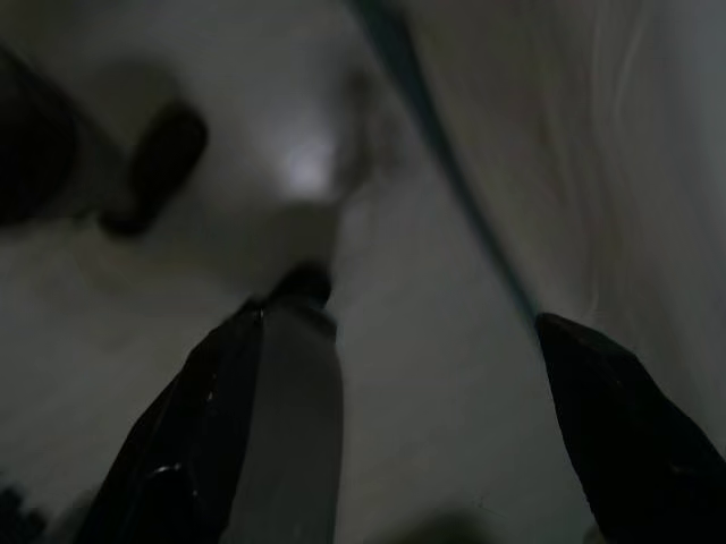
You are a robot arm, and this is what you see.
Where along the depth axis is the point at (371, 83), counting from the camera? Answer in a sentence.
The distance from the camera to the point at (371, 83) is 59 cm.
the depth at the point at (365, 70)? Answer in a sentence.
From the lens, the point at (365, 70) is about 58 cm away.
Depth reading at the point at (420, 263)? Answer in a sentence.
From the lens, the point at (420, 263) is about 65 cm away.
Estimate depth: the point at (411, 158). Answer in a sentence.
The distance between the lens and the point at (411, 158) is 61 cm.
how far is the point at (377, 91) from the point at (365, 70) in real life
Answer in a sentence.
The real-world distance between the point at (365, 70) and the point at (377, 91) is approximately 3 cm.
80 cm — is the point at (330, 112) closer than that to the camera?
yep
